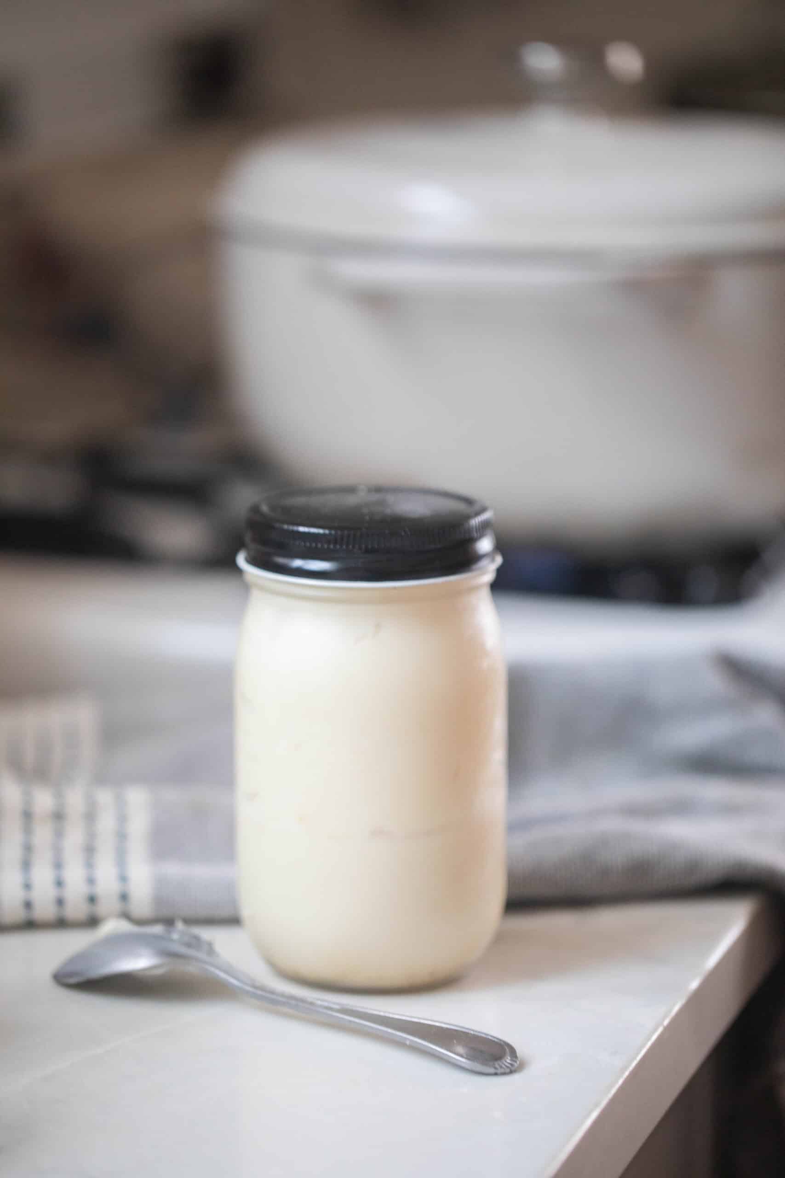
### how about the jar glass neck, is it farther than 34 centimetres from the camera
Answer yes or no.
yes

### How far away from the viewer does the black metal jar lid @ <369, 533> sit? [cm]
74.8 centimetres or so.

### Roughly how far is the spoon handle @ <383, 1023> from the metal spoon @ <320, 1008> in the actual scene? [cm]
Straight line: 2.2 centimetres.

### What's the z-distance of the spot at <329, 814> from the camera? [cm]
The depth is 76.4 centimetres.

